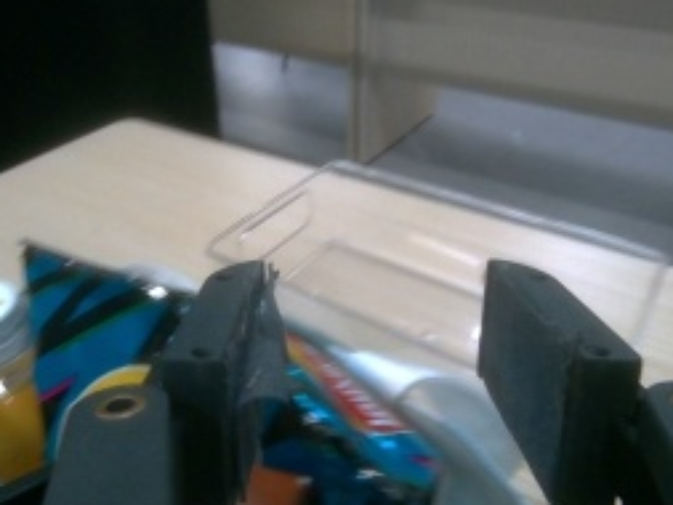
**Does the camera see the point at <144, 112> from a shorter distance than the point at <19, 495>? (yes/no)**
no

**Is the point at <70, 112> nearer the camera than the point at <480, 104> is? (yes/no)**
yes

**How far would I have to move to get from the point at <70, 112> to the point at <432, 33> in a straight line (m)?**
0.99

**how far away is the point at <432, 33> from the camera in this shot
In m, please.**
1.61

